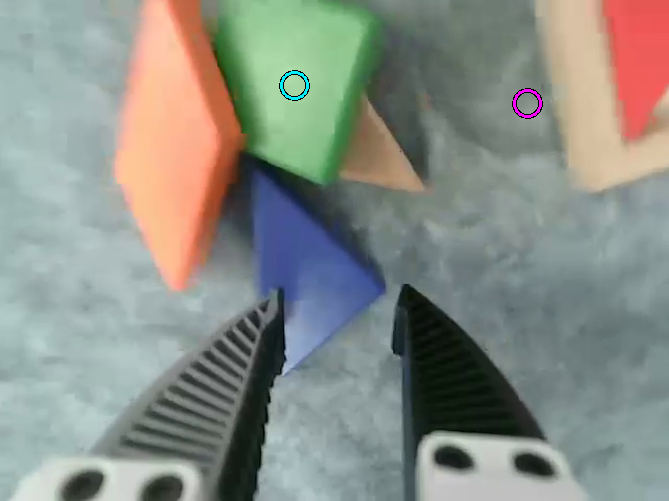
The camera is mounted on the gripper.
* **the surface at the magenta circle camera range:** 4.5 in
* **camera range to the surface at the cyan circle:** 3.8 in
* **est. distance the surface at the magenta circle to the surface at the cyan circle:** 2.3 in
